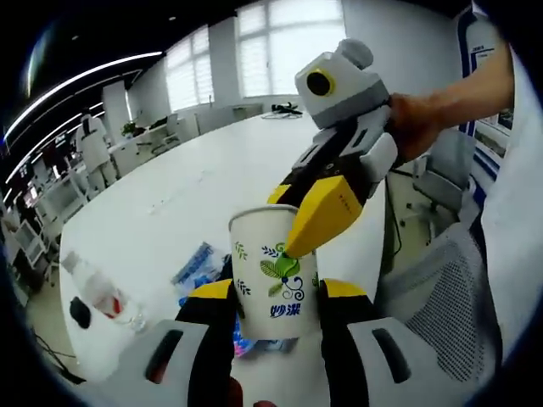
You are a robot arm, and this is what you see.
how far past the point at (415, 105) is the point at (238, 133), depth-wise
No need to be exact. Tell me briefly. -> The point at (238, 133) is 978 mm farther back.
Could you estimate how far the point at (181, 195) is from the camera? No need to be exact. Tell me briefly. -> 517 mm.
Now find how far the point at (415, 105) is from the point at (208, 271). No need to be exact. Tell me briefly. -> Just about 371 mm.
